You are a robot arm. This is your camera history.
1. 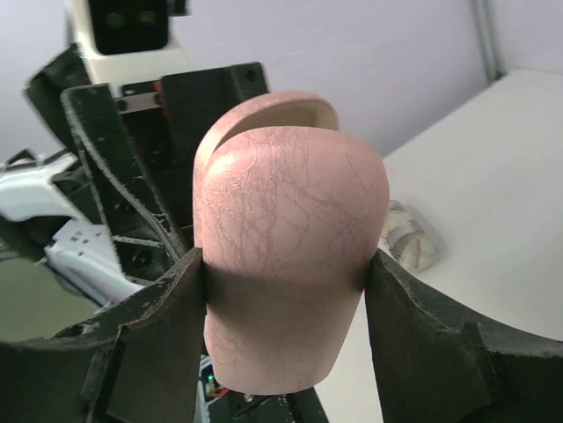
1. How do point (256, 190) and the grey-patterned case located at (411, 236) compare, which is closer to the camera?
point (256, 190)
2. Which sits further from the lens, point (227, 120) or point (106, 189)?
point (106, 189)
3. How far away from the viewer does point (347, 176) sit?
114 mm
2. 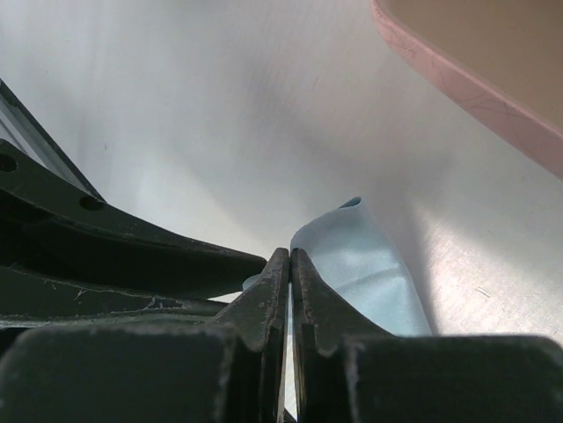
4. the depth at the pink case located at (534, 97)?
90 mm
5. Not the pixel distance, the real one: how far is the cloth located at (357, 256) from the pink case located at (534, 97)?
93 mm
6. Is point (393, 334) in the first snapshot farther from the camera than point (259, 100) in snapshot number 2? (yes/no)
no
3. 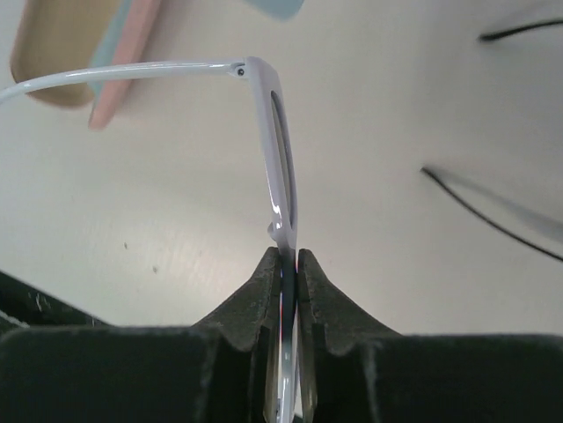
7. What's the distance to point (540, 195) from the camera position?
257 mm
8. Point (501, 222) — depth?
265 mm
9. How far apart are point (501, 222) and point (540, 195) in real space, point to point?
31 mm
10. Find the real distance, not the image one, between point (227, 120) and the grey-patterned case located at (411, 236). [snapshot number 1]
478 mm
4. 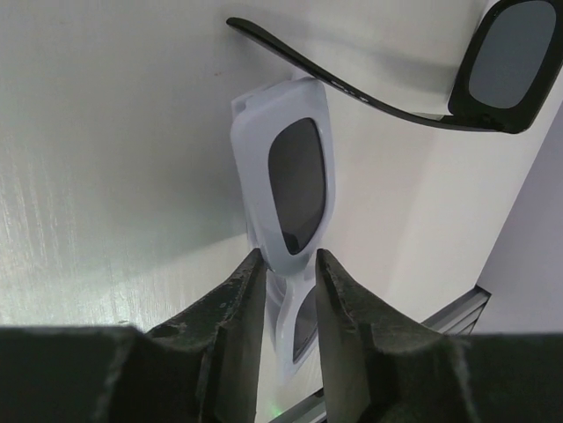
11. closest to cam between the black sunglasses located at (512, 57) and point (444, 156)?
the black sunglasses located at (512, 57)
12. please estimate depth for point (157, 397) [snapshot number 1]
79 mm
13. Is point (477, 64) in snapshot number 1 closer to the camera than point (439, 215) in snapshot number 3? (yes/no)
no
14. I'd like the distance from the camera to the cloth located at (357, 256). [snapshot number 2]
165 mm
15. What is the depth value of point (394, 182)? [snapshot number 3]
279 mm
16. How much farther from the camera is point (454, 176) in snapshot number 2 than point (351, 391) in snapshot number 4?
87 mm
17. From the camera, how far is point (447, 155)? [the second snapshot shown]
151 mm
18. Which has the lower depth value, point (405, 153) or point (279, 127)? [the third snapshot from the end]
point (405, 153)
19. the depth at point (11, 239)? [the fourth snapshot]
106 mm
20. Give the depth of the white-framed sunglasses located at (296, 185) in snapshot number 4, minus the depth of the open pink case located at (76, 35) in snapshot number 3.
-179 mm
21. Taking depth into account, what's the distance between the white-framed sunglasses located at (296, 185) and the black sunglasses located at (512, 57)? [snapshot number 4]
132 mm
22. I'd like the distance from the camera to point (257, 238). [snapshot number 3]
309 mm
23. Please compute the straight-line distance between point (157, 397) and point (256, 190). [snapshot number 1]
59 mm
